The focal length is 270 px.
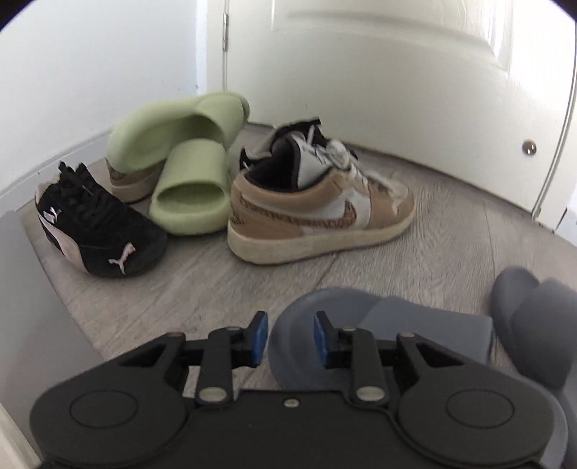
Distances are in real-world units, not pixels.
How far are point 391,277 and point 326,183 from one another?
11.7 cm

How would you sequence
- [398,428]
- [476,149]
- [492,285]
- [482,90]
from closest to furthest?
1. [398,428]
2. [492,285]
3. [482,90]
4. [476,149]

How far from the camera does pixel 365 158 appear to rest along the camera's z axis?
0.50 meters

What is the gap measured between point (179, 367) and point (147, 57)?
698mm

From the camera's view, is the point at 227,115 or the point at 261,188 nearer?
the point at 261,188

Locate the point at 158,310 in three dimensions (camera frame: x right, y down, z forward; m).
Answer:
(-0.117, 0.052, 0.208)

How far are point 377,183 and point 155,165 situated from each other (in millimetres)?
302

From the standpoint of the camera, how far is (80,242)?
205 millimetres

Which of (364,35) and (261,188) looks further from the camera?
(364,35)

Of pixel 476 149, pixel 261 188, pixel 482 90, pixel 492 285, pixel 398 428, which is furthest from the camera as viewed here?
pixel 476 149

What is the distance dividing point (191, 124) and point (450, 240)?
1.211 feet

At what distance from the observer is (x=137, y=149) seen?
256 mm

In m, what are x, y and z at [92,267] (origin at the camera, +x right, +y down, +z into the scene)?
(-0.199, 0.017, 0.210)

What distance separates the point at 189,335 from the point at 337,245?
0.539 feet

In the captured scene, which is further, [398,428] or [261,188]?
[261,188]

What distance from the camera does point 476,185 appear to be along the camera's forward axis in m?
0.42

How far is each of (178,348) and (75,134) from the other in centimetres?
60.9

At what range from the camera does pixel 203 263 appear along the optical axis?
25.6 centimetres

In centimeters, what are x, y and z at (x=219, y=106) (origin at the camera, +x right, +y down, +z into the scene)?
(-9.8, -19.0, 30.9)

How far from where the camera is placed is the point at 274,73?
1.655ft

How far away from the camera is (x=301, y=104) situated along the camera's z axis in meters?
0.52

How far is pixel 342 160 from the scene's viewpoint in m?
0.25

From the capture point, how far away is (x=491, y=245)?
309 mm
